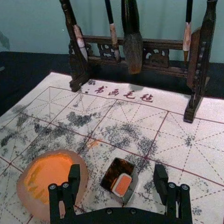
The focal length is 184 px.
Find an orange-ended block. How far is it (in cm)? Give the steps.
Position in the image: (122, 184)
Edge pixels: (116, 195), (127, 174)
Size in the image = sqrt((127 - 116)^2 + (195 - 174)^2) = 24 px
Physical size: about 2.0 cm
Distance = focal length * physical size / size in the image = 184 * 2.0 / 24 = 15.3 cm
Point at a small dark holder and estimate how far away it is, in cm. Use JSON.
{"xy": [117, 170], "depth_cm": 20.4}
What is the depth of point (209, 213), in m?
0.192
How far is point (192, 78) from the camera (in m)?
0.277
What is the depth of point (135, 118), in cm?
31.3
